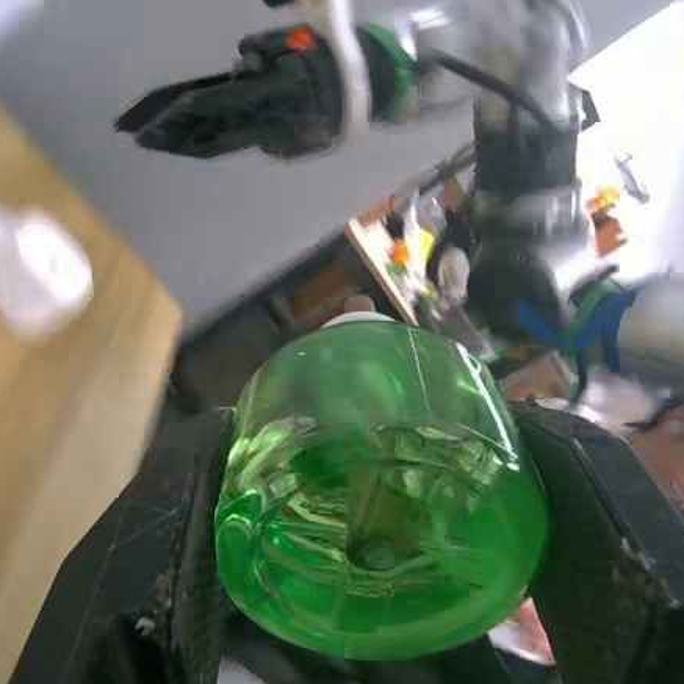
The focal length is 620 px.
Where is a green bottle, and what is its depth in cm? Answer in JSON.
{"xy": [384, 520], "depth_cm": 7.3}
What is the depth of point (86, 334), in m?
0.44
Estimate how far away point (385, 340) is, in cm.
9.1
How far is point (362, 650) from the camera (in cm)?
8.0
